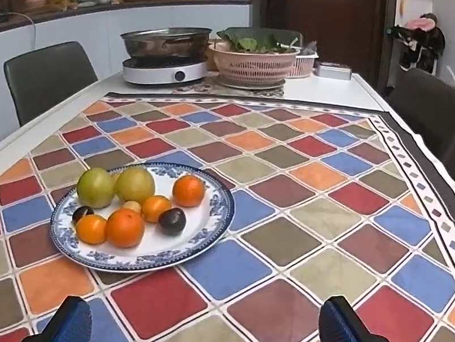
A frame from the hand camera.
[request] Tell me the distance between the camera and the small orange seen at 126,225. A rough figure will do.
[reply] Around 35 centimeters
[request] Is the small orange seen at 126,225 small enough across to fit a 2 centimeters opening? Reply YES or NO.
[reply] NO
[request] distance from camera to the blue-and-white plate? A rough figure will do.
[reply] Around 39 centimeters
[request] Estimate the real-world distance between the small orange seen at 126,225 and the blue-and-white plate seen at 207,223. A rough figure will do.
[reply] Around 9 centimeters
